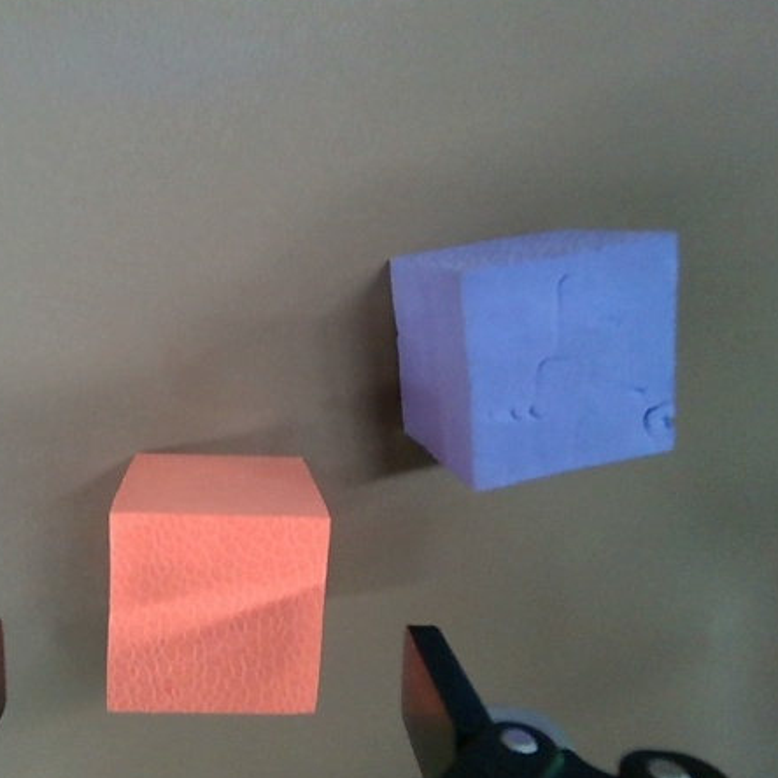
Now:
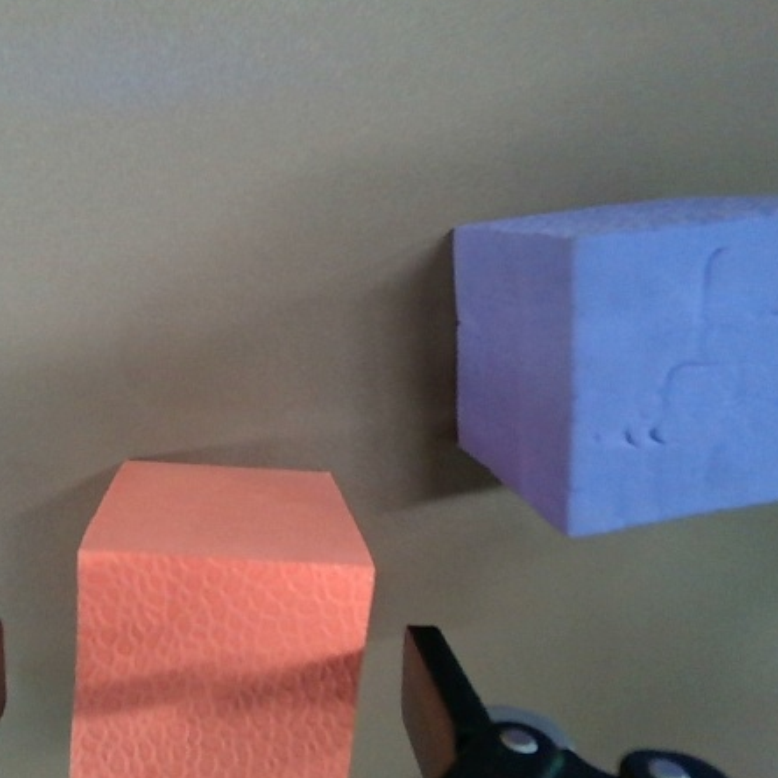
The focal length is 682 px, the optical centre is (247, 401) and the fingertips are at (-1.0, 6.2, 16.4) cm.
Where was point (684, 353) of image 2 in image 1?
[548, 351]
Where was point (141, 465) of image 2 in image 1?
[150, 455]
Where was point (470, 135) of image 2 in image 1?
[398, 188]
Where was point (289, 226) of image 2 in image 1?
[262, 263]
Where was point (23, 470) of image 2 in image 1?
[54, 464]
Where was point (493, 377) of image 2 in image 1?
[422, 375]
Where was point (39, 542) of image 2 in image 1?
[69, 522]
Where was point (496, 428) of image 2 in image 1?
[426, 414]
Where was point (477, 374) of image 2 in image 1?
[412, 373]
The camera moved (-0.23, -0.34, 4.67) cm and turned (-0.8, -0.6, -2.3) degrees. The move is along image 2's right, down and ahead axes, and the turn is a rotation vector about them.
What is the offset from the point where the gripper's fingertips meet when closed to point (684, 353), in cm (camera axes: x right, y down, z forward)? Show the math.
Match in image 1: (548, 351)
Lens distortion: small
Without the rotation = (548, 351) rotated by (0.8, 0.6, 2.3) degrees = (559, 353)
Shift in x = 559 - 684 = -125 px
Pixels from centre = 559 - 247 = 312 px
Depth = (focal length * move right - pixels from centre * move ahead) / shift = (682 * (-0.23) - 312 * 4.67) / (-125) = (-156.86 - 1457.04) / (-125) = -1613.9 / (-125) = 12.9 cm
Right of the camera = (x - centre x) * depth / focal length = (684 - 247) * 12.9 / 682 = 8.3 cm
Down from the camera = (y - centre y) * depth / focal length = (353 - 401) * 12.9 / 682 = -0.9 cm
From the fingertips = (right, down, depth) - fingertips = (8.3, -0.9, 12.9) - (-1.0, 6.2, 16.4) = (9.3, -7.1, -3.5) cm
Between the fingers? no
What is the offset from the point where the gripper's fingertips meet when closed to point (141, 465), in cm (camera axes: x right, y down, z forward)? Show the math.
Match in image 1: (150, 455)
Lens distortion: small
Without the rotation = (150, 455) rotated by (0.8, 0.6, 2.3) degrees = (155, 442)
Shift in y = 442 - 465 = -23 px
Pixels from centre = 442 - 401 = 41 px
Depth = (focal length * move down - pixels from centre * move ahead) / shift = (682 * (-0.34) - 41 * 4.67) / (-23) = (-231.88 - 191.47) / (-23) = -423.35 / (-23) = 18.4 cm
Right of the camera = (x - centre x) * depth / focal length = (141 - 247) * 18.4 / 682 = -2.9 cm
Down from the camera = (y - centre y) * depth / focal length = (465 - 401) * 18.4 / 682 = 1.7 cm
From the fingertips = (right, down, depth) - fingertips = (-2.9, 1.7, 18.4) - (-1.0, 6.2, 16.4) = (-1.9, -4.5, 2.0) cm
Between the fingers? no
